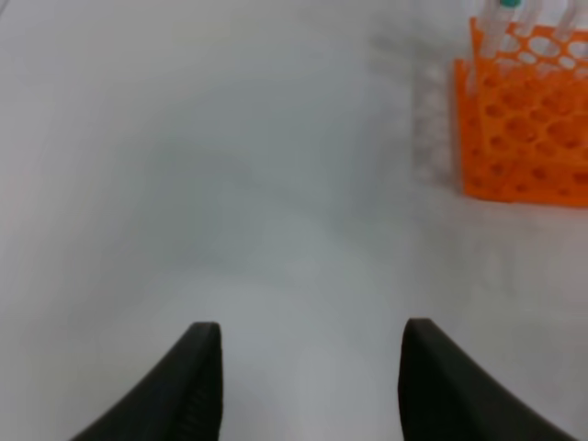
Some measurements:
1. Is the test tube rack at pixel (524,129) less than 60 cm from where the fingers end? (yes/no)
Yes
